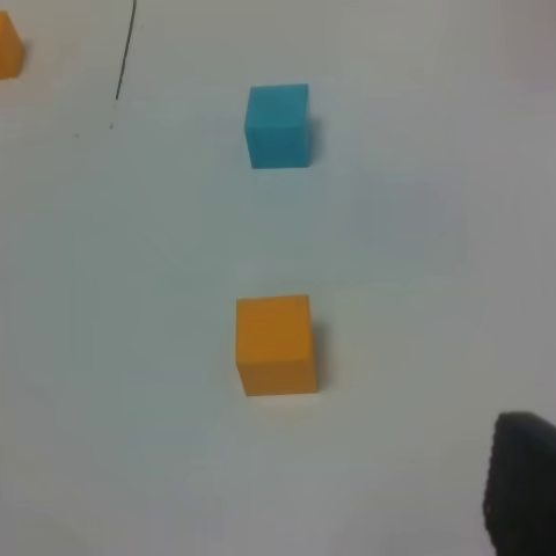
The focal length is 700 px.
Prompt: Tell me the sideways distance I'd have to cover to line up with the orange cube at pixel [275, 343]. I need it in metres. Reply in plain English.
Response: The sideways correction needed to align the end effector with the orange cube at pixel [275, 343] is 0.036 m right.

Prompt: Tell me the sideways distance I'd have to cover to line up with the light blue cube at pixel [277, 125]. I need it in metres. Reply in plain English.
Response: The sideways correction needed to align the end effector with the light blue cube at pixel [277, 125] is 0.048 m right.

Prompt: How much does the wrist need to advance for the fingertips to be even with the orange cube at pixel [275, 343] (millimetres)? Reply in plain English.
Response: Measured along the approach axis, the fingertips are short of the orange cube at pixel [275, 343] by 223 mm.

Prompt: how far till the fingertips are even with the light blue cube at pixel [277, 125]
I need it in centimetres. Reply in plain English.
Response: In the pointing direction, the distance still to close between the jaws and the light blue cube at pixel [277, 125] is 36.1 cm.

